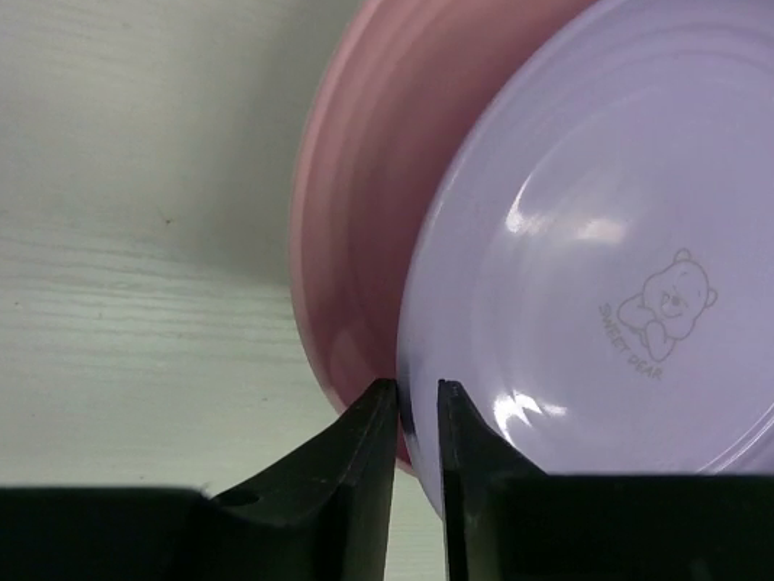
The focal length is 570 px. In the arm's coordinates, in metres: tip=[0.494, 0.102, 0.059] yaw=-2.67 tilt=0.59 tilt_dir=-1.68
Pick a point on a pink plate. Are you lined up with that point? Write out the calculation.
Pink plate: at (437, 41)
Where the gripper would land: (408, 378)
Offset right in the image ≈ 0.019 m
Offset up in the image ≈ 0.085 m
Image right, in the arm's axes = (cos(yaw), sin(yaw)) = (cos(-2.67), sin(-2.67)) = (-0.891, -0.454)
Image up, in the arm's axes = (-sin(yaw), cos(yaw)) = (0.454, -0.891)
Move = offset right * image right + offset up * image up = 0.019 * (-0.891, -0.454) + 0.085 * (0.454, -0.891) = (0.022, -0.084) m
New position = tip + move = (0.494, 0.102) + (0.022, -0.084) = (0.516, 0.018) m
Distance to move = sqrt(0.022^2 + (-0.084)^2) = 0.087 m
Lined up (within 0.02 m)? 0.087 >= 0.02, so no
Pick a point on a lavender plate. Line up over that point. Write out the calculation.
Lavender plate: at (655, 262)
Where the gripper would land: (408, 378)
Offset right in the image ≈ 0.082 m
Offset up in the image ≈ 0.022 m
Image right, in the arm's axes = (cos(yaw), sin(yaw)) = (cos(-2.67), sin(-2.67)) = (-0.891, -0.454)
Image up, in the arm's axes = (-sin(yaw), cos(yaw)) = (0.454, -0.891)
Move = offset right * image right + offset up * image up = 0.082 * (-0.891, -0.454) + 0.022 * (0.454, -0.891) = (-0.063, -0.057) m
New position = tip + move = (0.494, 0.102) + (-0.063, -0.057) = (0.431, 0.045) m
Distance to move = sqrt((-0.063)^2 + (-0.057)^2) = 0.085 m
Lined up to begin with (within 0.02 m)? 0.085 >= 0.02, so no
